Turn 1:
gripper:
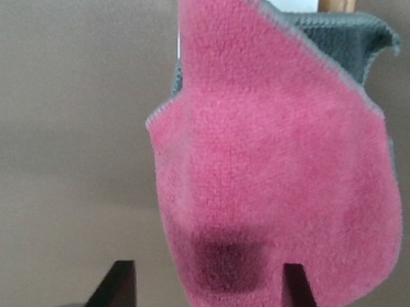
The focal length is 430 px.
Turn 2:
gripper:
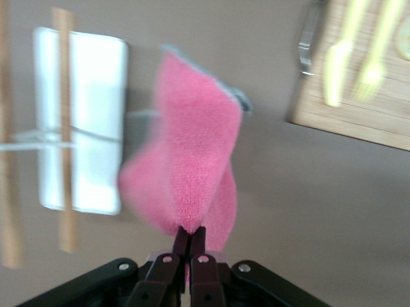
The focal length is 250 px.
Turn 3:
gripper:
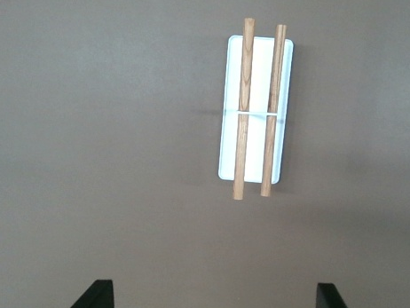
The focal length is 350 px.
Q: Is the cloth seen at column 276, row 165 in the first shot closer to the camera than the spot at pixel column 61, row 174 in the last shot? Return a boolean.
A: True
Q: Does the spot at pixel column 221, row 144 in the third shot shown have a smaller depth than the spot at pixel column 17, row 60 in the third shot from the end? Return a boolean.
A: False
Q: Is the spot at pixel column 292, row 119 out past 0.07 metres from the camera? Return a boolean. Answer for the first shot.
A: True
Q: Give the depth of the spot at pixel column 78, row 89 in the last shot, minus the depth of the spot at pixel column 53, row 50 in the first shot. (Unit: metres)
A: 0.338 metres
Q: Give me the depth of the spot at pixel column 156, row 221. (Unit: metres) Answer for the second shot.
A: 0.166 metres
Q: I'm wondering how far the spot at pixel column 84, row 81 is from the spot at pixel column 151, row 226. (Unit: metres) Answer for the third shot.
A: 0.280 metres
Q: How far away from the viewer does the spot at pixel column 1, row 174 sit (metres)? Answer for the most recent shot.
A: 0.664 metres
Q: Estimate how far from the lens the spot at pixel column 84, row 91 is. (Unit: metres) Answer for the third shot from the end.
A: 0.291 metres
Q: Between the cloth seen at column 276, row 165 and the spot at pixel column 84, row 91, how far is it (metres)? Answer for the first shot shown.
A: 0.178 metres
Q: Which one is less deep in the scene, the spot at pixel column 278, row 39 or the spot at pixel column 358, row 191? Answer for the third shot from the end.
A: The spot at pixel column 278, row 39
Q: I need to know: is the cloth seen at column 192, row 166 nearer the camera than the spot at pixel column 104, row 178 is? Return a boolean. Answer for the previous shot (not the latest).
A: True
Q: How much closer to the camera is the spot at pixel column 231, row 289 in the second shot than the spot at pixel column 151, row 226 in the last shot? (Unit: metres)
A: 0.531 metres
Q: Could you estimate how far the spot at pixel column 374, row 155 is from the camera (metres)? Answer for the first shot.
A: 0.180 metres
